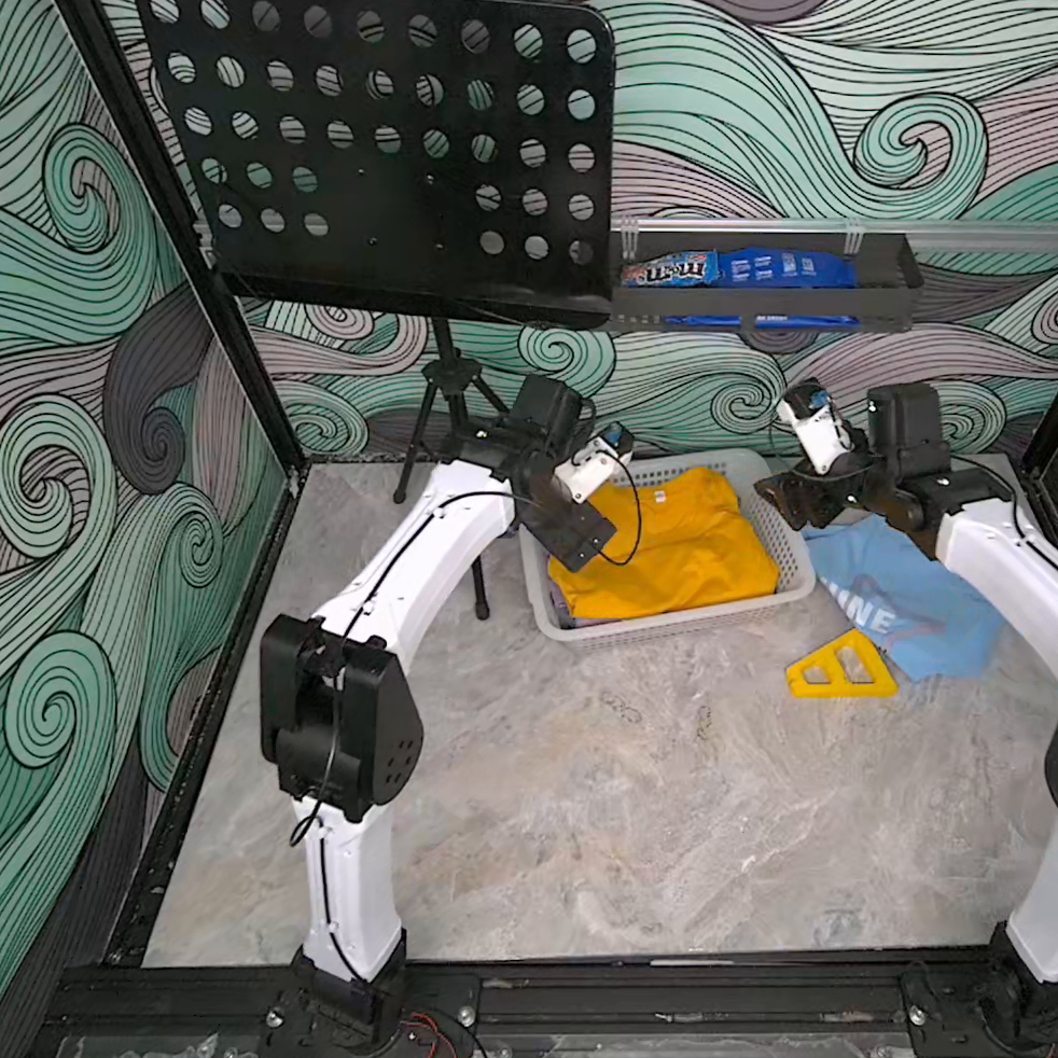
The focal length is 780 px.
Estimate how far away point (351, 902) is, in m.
0.588
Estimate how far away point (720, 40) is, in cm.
82.0
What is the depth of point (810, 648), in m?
1.010
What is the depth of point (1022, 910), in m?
0.646
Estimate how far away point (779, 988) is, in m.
0.776
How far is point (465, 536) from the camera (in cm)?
59.4
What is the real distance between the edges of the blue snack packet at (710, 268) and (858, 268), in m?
0.186
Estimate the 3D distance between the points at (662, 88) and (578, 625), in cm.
61.7
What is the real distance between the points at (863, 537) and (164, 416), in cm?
92.4
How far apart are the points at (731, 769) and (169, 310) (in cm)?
87.9
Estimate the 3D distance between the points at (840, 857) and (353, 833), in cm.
54.0
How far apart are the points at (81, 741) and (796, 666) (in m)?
0.796
